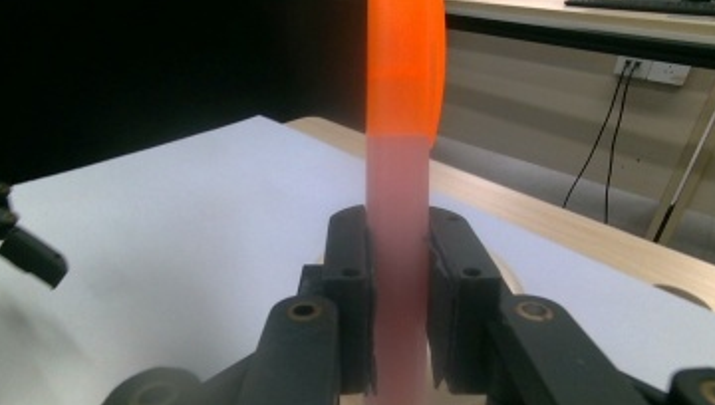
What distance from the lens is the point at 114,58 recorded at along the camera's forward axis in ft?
2.510

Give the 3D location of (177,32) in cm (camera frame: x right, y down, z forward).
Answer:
(-35.3, -33.3, 85.2)

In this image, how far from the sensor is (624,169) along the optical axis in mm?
1348

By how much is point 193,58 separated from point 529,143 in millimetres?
1146

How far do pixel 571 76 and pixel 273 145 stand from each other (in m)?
1.179

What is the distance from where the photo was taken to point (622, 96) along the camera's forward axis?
50.31 inches

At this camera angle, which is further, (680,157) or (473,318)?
(680,157)

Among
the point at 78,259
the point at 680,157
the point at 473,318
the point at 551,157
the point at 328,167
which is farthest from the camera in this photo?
the point at 551,157

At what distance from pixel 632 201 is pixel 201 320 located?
1.463m

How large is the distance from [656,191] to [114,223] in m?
1.460

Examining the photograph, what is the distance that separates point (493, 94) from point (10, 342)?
60.93 inches

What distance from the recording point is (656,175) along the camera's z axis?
1.294 m

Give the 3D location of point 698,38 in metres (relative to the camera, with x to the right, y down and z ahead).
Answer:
(0.659, -0.317, 0.842)

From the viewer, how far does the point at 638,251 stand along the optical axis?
15.99 inches

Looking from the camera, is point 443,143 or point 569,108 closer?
point 569,108

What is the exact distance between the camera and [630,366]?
264mm

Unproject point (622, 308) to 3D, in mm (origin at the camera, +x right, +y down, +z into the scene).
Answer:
(191, 77, 308)

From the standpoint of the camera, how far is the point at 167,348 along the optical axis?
0.270 meters

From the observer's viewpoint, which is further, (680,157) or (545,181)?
(545,181)

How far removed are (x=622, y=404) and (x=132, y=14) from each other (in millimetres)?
920

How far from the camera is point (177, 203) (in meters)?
0.423

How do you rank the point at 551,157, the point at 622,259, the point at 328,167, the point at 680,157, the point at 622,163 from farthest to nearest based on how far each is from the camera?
the point at 551,157 → the point at 622,163 → the point at 680,157 → the point at 328,167 → the point at 622,259

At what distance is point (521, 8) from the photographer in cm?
134.0
